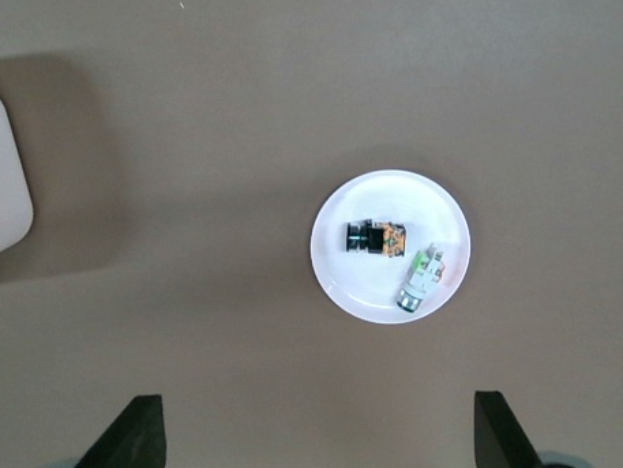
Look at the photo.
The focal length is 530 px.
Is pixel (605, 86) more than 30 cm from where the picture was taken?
yes
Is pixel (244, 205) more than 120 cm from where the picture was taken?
no
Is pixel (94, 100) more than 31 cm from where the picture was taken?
yes
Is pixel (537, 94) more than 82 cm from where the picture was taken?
no
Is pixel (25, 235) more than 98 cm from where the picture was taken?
no
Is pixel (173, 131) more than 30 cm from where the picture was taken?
yes
